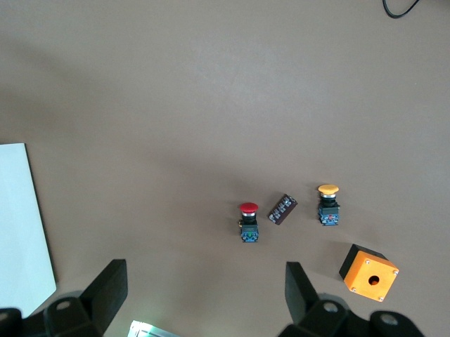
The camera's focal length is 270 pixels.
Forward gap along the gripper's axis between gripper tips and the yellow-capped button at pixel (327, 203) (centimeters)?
About 37.7 cm.
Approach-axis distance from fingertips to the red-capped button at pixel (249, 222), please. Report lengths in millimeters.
About 389 mm.
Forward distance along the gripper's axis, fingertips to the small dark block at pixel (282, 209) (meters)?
About 0.387 m.
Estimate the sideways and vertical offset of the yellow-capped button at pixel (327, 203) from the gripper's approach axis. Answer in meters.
Right 0.217 m, down 0.054 m.
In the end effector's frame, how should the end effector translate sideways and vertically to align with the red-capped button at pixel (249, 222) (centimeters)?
Right 6.1 cm, down 9.5 cm.
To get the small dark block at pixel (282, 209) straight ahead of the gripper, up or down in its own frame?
Down.
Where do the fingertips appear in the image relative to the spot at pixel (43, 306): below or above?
Above.
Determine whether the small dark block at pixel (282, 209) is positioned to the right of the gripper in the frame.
Yes.
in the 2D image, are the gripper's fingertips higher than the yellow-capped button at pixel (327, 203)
No.
